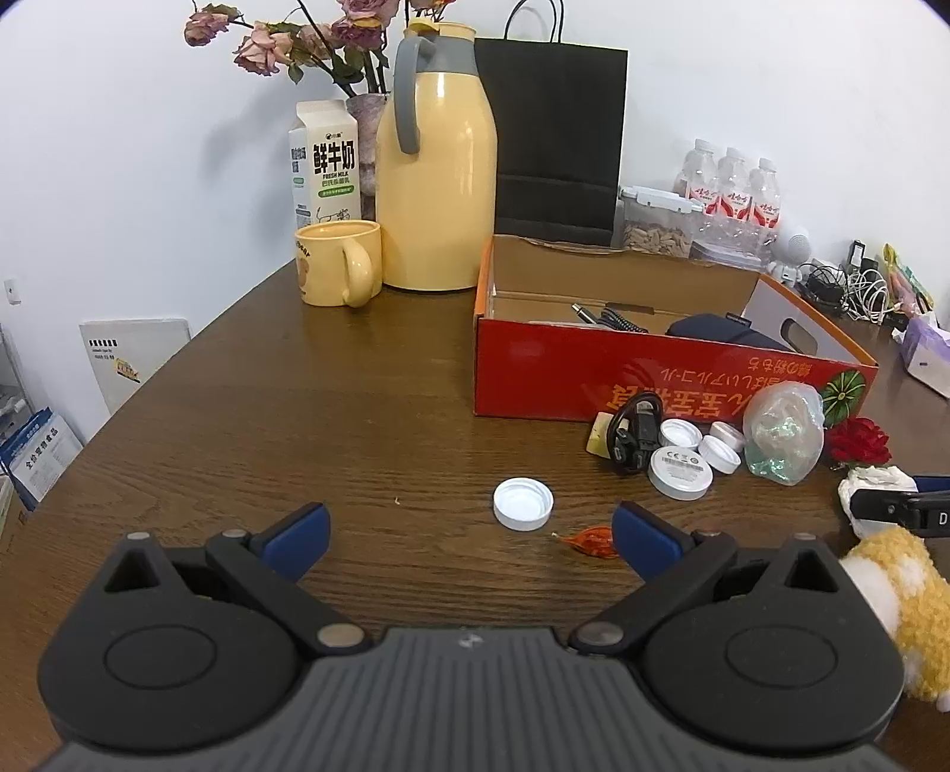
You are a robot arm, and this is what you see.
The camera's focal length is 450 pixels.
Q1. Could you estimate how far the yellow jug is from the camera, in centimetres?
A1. ~40.0 cm

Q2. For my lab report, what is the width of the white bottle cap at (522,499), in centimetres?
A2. ~3.1 cm

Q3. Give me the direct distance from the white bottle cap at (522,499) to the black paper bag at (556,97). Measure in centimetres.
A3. ~52.6 cm

